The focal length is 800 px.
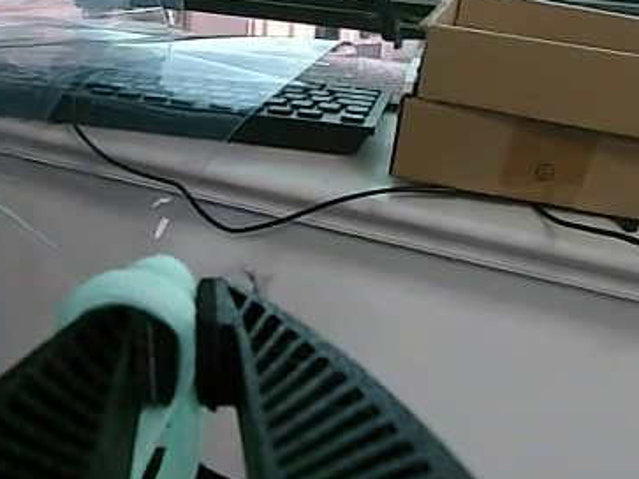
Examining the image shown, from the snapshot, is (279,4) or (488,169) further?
(279,4)

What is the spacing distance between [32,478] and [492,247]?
44.7 cm

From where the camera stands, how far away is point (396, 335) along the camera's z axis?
563 millimetres

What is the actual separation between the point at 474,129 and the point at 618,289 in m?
0.125

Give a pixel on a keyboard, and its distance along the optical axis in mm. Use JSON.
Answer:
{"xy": [249, 104], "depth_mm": 591}

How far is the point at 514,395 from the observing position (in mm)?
550

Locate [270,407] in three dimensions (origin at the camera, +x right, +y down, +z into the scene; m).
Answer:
(-0.006, 0.021, 0.104)

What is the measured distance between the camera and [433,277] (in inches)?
21.17

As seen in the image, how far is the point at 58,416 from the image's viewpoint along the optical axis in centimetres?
10.0

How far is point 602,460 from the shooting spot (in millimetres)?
544

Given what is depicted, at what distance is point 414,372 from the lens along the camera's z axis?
0.569m

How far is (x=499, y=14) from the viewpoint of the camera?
2.211ft

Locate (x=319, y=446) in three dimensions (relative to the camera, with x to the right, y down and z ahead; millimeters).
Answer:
(0, 24, 98)

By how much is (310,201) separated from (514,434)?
0.662 ft

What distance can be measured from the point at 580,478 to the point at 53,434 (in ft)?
1.692

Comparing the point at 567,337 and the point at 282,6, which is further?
the point at 282,6

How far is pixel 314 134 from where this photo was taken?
579mm
